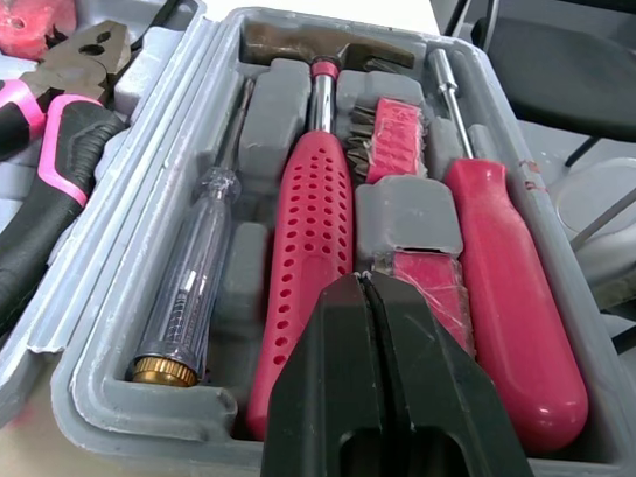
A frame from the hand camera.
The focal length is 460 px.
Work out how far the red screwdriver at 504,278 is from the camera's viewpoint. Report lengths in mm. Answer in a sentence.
Seen from the camera, the red screwdriver at 504,278 lies at a depth of 115mm.
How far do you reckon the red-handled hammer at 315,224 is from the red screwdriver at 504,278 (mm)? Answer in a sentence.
A string stretched from the red-handled hammer at 315,224 to the red screwdriver at 504,278 would measure 50mm.
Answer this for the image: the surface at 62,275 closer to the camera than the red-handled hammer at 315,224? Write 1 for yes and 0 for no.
1
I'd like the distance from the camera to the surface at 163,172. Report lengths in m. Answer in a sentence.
The surface at 163,172 has a depth from the camera of 0.126m.
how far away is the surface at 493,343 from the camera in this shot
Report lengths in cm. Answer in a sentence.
From where the picture was taken, the surface at 493,343 is about 10.4cm away.
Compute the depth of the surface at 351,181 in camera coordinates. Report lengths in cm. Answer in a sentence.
The surface at 351,181 is at a depth of 14.2cm.
